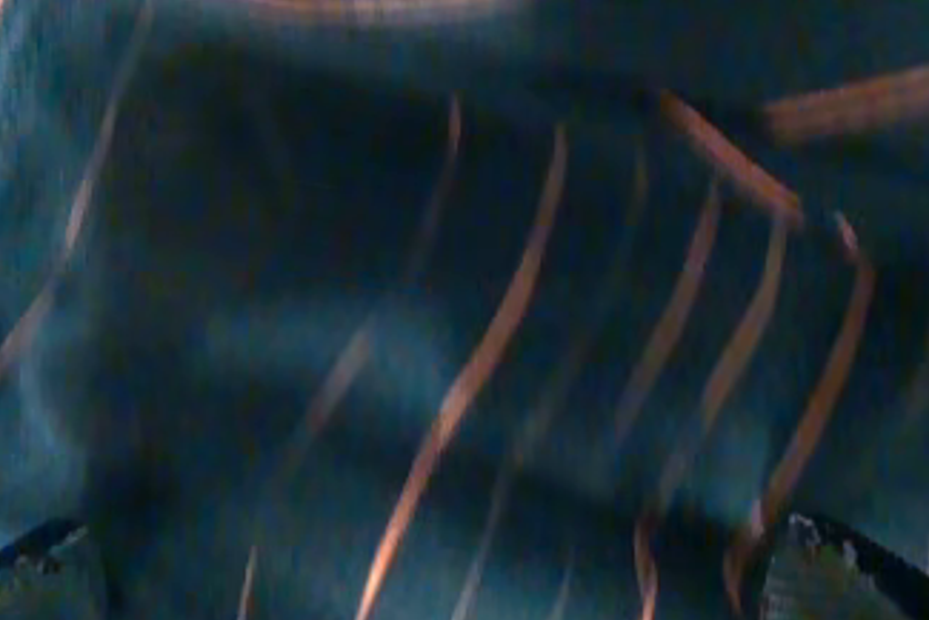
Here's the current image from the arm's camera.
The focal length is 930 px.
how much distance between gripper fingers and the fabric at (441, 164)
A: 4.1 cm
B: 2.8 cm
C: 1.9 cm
A
